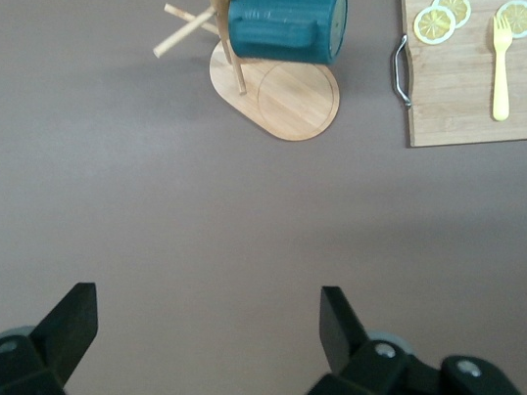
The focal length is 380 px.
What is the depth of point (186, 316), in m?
0.629
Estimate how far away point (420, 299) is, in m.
0.606
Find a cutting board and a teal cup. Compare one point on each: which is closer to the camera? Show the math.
Cutting board: pixel (451, 72), depth ≈ 58.3 cm
Teal cup: pixel (283, 19), depth ≈ 33.7 cm
Comparison: 33.7 < 58.3
Answer: teal cup
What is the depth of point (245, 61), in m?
0.603
